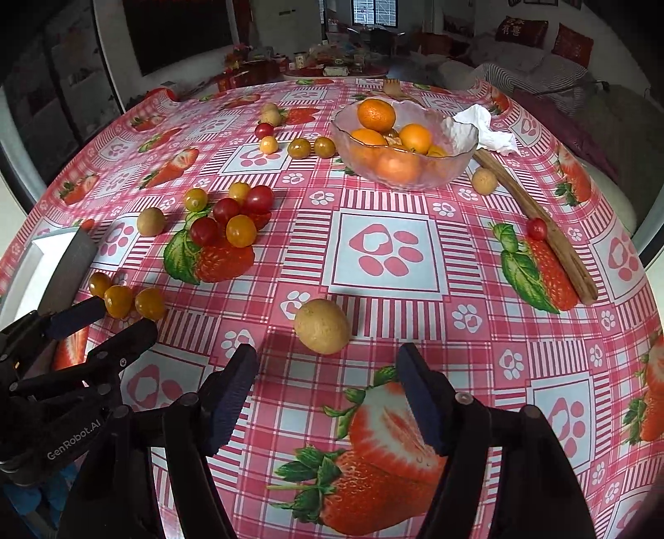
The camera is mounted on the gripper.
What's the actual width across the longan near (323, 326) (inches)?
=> about 1.1 inches
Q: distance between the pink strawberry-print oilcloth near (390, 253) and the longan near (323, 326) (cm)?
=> about 7.3 centimetres
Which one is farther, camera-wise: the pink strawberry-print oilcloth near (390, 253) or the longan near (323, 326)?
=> the pink strawberry-print oilcloth
